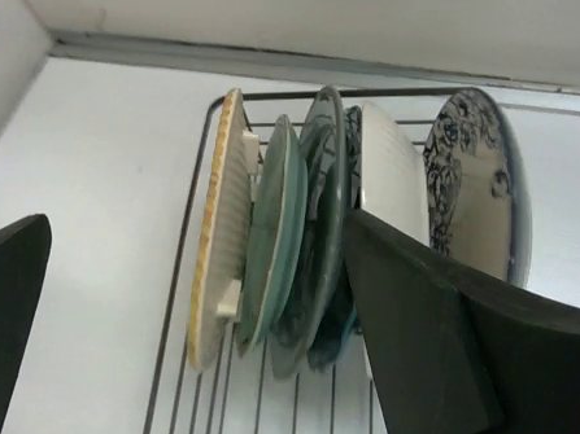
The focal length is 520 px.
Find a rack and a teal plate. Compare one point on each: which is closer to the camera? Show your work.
Rack: pixel (230, 415), depth ≈ 44.1 cm
Teal plate: pixel (277, 229), depth ≈ 32.2 cm
Comparison: 32.2 < 44.1
Closer: teal plate
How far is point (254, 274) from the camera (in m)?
0.328
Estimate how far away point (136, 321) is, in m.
0.504
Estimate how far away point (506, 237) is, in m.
0.295
